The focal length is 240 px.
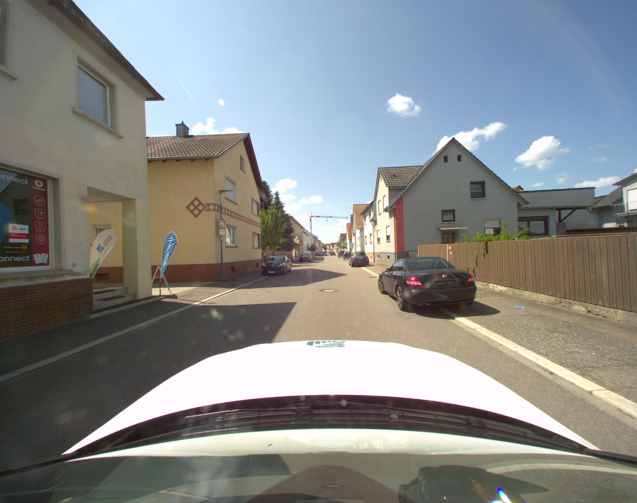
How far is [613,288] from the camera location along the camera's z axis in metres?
4.50

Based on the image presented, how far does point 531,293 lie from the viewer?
6.33 metres

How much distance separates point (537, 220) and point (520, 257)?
1756cm

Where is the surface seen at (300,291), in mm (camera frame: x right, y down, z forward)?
(-840, 1565, 9099)

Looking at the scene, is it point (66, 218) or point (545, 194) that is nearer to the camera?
point (66, 218)

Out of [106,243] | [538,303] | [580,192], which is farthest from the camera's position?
[580,192]

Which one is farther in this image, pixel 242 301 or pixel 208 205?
pixel 208 205

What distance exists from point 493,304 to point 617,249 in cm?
242

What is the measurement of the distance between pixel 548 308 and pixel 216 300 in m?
9.20

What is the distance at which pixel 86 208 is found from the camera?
5.97m

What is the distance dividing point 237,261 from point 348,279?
767cm

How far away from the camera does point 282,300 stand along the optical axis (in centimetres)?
747

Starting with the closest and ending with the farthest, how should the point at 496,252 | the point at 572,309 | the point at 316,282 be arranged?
the point at 572,309
the point at 496,252
the point at 316,282

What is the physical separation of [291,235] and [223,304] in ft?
110

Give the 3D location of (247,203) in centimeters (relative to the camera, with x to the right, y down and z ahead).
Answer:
(-580, -353, 1833)

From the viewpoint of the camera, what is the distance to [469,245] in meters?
9.09

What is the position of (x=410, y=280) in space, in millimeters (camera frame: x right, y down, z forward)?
(2073, 702, 5638)

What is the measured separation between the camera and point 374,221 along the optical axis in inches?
1059

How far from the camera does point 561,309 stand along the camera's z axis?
5.24 meters

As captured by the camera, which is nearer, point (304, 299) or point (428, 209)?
point (304, 299)

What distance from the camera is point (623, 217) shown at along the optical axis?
23.5m

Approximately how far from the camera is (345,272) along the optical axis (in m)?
17.3

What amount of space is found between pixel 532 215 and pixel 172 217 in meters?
25.6
